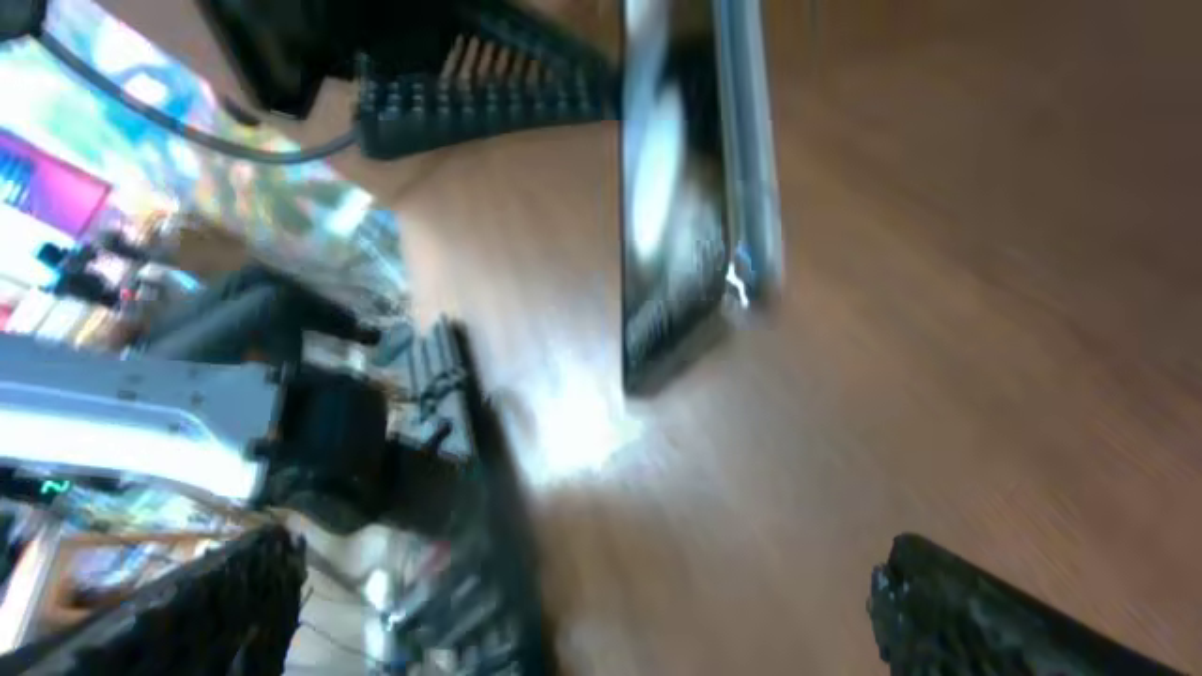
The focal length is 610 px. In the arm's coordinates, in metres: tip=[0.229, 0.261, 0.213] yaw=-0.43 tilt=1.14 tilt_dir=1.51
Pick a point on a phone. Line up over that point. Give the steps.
Phone: pixel (684, 207)
Going straight down, the gripper lands at: (942, 668)
Gap right in the image ≈ 0.021 m (as if seen from straight overhead; perspective puts the point's pixel left of the landing spot)
Gap up in the image ≈ 0.064 m
Image right, in the arm's axes = (cos(yaw), sin(yaw)) = (cos(-0.43), sin(-0.43)) = (0.909, -0.417)
Image up, in the arm's axes = (-sin(yaw), cos(yaw)) = (0.417, 0.909)
Move = gap right × image right + gap up × image up = 0.021 × (0.909, -0.417) + 0.064 × (0.417, 0.909) = (0.046, 0.049) m
New position = tip + move = (0.229, 0.261) + (0.046, 0.049) = (0.275, 0.310) m
Length of the move = √(0.046² + 0.049²) = 0.067 m
Lined up to begin with (within 0.02 m)? 0.067 ≥ 0.02, so no
